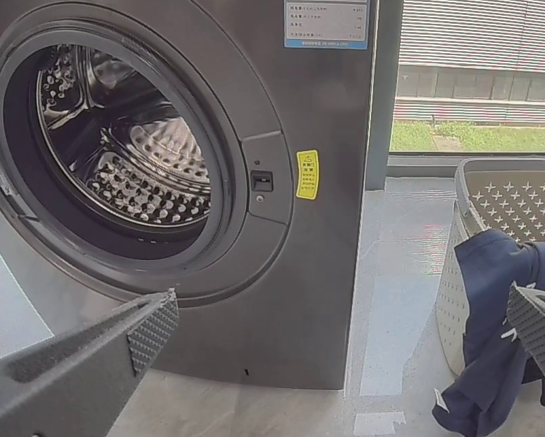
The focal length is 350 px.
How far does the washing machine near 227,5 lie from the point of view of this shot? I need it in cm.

24.1 centimetres

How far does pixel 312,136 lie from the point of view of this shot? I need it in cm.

30.1 centimetres

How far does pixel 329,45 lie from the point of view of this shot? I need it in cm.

24.6 centimetres

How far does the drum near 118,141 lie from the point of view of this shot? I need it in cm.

70.8 centimetres

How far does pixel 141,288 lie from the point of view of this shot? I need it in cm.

51.1 centimetres

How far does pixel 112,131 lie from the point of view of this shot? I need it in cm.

70.7 centimetres

